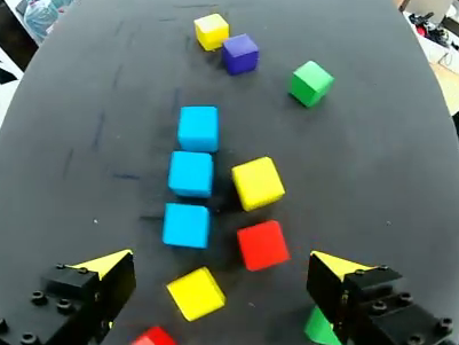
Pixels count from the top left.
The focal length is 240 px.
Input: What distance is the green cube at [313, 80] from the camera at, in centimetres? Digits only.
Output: 21
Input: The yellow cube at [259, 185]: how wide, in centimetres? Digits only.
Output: 3
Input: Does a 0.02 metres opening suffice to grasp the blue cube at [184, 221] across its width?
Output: no
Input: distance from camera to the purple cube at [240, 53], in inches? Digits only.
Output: 9
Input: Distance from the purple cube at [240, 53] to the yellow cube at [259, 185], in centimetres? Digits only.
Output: 14
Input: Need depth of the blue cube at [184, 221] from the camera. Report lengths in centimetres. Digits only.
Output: 17
